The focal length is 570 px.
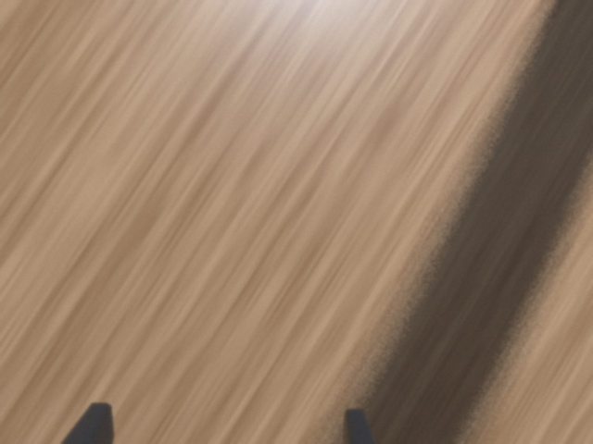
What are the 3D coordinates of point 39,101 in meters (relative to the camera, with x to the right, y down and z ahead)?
(-0.103, -0.048, 0.228)

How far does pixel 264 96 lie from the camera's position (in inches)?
9.66

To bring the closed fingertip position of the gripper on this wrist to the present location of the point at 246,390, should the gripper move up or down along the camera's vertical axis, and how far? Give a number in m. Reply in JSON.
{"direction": "down", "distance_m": 0.039}

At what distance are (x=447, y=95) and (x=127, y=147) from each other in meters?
0.143

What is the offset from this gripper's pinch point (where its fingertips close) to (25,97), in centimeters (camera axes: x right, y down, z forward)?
(-9.6, -8.5, 12.8)

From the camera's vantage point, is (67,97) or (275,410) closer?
(67,97)

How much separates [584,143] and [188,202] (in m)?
0.190

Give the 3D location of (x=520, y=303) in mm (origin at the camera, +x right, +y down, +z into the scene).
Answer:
(107, 39, 272)

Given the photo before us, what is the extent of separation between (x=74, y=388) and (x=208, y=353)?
56 millimetres

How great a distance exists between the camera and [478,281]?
0.878 ft

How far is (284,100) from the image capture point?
0.810 feet

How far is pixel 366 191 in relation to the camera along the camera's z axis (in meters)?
0.256

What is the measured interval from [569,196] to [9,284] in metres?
0.253

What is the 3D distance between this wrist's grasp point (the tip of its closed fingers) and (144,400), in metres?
0.157

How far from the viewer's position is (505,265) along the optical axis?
10.62 inches

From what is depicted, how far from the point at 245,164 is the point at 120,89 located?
0.059m

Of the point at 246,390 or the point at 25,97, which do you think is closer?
the point at 25,97

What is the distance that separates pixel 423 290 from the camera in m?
0.263

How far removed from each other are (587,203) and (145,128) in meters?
0.210

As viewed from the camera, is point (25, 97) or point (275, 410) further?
point (275, 410)

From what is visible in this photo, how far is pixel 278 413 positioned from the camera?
25.2cm

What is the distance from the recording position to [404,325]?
262 mm

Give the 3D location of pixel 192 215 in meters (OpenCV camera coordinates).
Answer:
(-0.044, -0.003, 0.242)

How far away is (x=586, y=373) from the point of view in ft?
0.920
